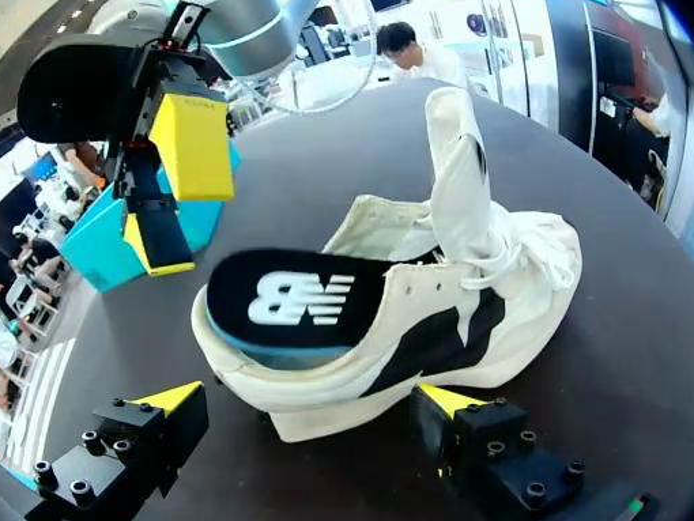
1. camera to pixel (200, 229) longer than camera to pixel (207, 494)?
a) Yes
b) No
a
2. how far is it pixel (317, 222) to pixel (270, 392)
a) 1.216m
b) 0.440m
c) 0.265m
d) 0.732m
c
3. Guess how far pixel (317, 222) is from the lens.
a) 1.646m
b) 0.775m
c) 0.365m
c
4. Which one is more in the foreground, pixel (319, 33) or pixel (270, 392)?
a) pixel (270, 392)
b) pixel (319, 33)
a
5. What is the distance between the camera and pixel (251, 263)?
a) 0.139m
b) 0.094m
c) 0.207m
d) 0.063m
a
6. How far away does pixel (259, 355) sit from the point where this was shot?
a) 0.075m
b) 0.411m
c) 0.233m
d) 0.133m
d
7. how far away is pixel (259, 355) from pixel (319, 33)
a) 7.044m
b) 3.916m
b
